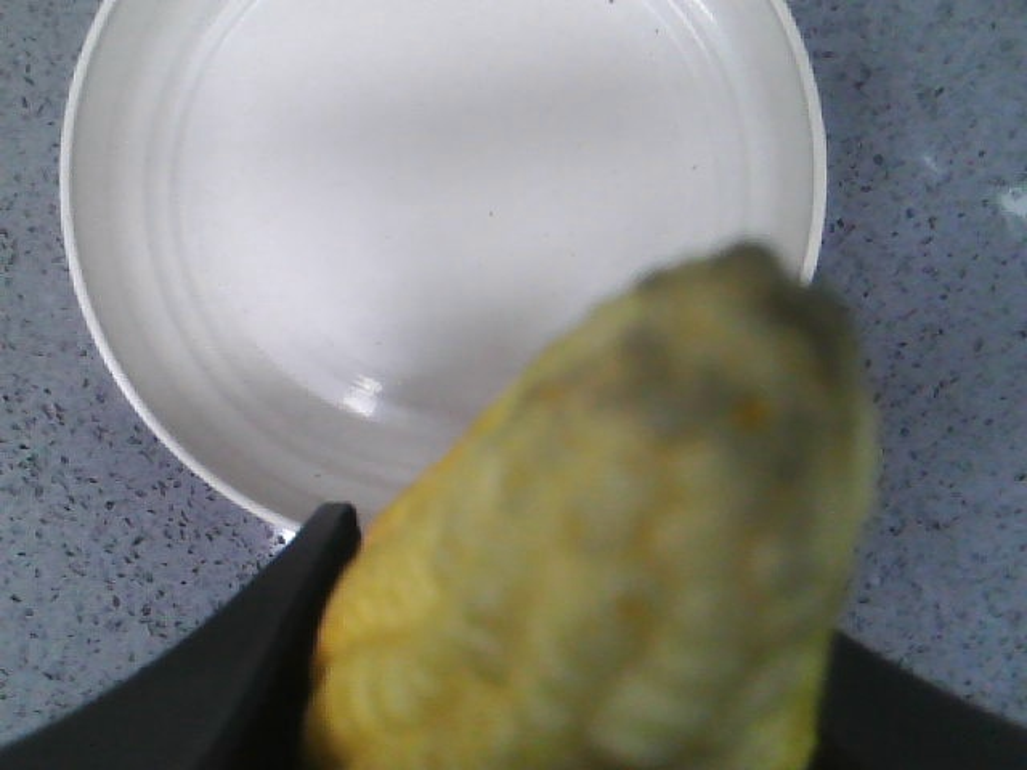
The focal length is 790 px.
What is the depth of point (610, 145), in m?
0.22
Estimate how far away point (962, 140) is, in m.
0.22
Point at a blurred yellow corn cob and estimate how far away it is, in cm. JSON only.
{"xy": [610, 546], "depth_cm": 7.3}
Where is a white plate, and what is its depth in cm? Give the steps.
Location: (401, 210)
Opposite edges: (68, 264), (815, 264)
Size in the image = 815 - 68 = 747 px
True size ≈ 19.0 cm
Depth = focal length * true size / size in the image = 790 * 19.0 / 747 = 20.1 cm
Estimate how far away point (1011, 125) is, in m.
0.22
